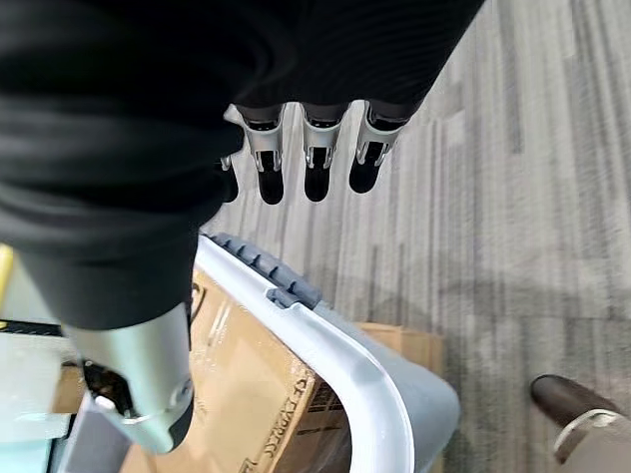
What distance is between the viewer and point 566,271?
1.750ft

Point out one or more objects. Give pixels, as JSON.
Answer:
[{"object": "plastic box", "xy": [336, 348]}]

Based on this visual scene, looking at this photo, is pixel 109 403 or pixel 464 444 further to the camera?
pixel 464 444

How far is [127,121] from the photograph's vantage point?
0.150 ft

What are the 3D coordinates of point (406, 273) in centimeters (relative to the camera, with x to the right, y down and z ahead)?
(19.9, 8.3, 69.6)

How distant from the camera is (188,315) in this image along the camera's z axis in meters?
0.07

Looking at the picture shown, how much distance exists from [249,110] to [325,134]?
0.147 ft

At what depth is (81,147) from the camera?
4.4 centimetres

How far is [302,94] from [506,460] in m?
0.67

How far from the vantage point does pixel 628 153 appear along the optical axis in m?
0.53

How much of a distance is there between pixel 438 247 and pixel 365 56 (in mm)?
645

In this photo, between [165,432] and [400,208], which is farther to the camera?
[400,208]

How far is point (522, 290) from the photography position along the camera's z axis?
0.56 metres

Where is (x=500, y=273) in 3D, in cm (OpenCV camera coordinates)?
(33.5, 6.9, 58.7)

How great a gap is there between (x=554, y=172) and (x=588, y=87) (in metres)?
0.16

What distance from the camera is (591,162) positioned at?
553 millimetres

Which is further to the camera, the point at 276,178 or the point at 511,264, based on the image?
the point at 511,264

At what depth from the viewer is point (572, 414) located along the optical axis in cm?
44.1
